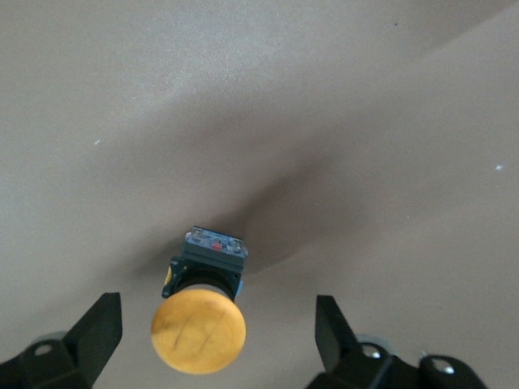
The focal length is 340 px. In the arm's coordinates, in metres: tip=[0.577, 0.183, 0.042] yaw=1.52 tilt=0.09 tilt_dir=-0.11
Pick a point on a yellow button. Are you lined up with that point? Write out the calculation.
Yellow button: pixel (198, 328)
Where the gripper would land: (221, 304)
Offset right in the picture ≈ -0.007 m
Offset up in the picture ≈ 0.008 m (measured in the arm's xy plane; from this camera angle, the point appears below the landing spot)
Picture right, in the arm's axes = (cos(yaw), sin(yaw)) = (cos(1.52), sin(1.52)) = (0.051, 0.999)
Picture up, in the arm's axes = (-sin(yaw), cos(yaw)) = (-0.999, 0.051)
Move = offset right × picture right + offset up × picture up = -0.007 × (0.051, 0.999) + 0.008 × (-0.999, 0.051) = (-0.008, -0.007) m
Target = tip + move = (0.577, 0.183) + (-0.008, -0.007) = (0.569, 0.176) m
Distance to move = √((-0.008)² + (-0.007)²) = 0.011 m
Lined up (within 0.02 m)? 0.011 < 0.02, so yes
